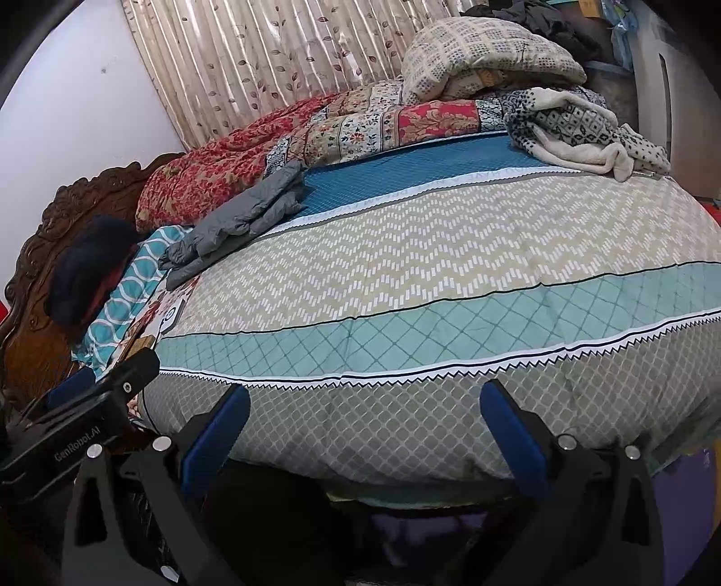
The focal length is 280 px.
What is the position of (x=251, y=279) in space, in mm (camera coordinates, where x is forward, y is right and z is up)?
(498, -211, 53)

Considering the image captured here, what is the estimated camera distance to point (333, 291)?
39.7cm

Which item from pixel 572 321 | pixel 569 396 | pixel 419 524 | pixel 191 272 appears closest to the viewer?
pixel 569 396

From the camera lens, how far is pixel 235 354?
37.5cm

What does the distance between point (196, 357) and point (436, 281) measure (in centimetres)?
38.6

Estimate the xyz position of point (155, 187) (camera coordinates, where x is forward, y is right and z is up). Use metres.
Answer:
(0.904, -0.930, 0.536)

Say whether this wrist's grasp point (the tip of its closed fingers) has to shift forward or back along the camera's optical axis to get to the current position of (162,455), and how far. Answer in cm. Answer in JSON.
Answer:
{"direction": "back", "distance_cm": 7.2}

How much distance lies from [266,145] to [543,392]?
3.607 feet

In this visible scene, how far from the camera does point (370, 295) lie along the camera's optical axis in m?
0.359

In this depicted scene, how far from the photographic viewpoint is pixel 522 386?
0.668 feet

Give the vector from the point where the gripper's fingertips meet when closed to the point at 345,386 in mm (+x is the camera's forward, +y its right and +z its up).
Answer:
(144, -18, -44)

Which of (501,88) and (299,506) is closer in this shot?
(299,506)

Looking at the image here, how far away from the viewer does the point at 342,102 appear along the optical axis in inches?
36.71

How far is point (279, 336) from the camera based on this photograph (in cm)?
36.9

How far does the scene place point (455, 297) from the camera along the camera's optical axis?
0.984 feet

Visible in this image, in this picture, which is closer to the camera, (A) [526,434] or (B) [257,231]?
(A) [526,434]

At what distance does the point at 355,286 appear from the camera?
0.384 m

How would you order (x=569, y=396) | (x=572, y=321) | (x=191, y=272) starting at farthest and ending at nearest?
1. (x=191, y=272)
2. (x=572, y=321)
3. (x=569, y=396)

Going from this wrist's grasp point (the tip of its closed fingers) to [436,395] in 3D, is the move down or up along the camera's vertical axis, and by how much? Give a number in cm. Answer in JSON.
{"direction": "down", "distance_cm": 4.1}

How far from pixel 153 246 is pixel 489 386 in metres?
1.096

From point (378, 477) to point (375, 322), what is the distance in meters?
0.172

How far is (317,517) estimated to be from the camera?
29.3 centimetres

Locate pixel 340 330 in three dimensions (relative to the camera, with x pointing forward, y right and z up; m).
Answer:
(0.334, -0.027, -0.028)

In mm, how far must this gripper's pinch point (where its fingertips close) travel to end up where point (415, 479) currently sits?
149

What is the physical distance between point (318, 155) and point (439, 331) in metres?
0.733

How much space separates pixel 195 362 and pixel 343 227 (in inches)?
14.09

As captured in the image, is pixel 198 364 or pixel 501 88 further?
pixel 501 88
